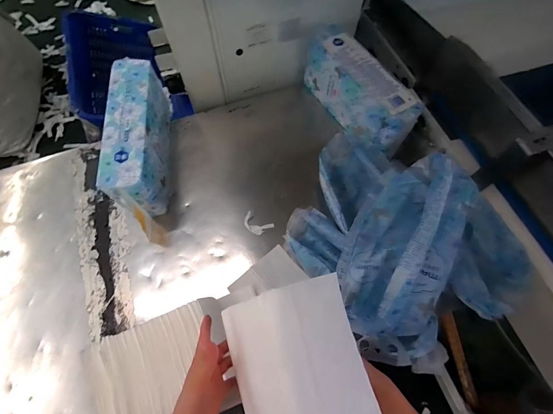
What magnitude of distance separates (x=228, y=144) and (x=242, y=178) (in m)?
0.133

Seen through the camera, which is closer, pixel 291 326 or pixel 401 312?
pixel 291 326

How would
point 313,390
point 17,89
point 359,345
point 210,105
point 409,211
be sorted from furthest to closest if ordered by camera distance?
1. point 17,89
2. point 210,105
3. point 409,211
4. point 359,345
5. point 313,390

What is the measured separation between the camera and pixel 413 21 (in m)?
0.791

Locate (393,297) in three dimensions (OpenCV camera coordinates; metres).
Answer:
(0.195, 0.151, 0.494)

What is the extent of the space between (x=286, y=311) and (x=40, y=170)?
2.744 feet

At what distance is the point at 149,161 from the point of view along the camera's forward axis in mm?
637

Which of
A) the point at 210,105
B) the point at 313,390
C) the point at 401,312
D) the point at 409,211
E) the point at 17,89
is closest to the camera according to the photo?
the point at 313,390

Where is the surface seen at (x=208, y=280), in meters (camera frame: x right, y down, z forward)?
(-0.149, 0.161, 0.654)

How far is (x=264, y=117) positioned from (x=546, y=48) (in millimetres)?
749

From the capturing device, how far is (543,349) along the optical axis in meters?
0.653

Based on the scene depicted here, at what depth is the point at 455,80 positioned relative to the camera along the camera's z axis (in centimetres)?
68.7

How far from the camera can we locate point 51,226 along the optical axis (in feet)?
2.377

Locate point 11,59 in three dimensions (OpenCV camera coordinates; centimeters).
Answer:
(-136.8, -76.1, 153.7)

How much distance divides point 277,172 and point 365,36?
495mm

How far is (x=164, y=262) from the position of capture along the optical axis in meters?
0.684

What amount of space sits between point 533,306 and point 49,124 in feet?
7.817

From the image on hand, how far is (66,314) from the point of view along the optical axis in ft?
2.108

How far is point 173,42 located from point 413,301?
751 millimetres

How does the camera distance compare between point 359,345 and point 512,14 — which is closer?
point 359,345

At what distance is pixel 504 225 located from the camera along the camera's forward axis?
0.618 meters

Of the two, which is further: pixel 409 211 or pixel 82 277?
pixel 82 277

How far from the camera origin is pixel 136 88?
684mm
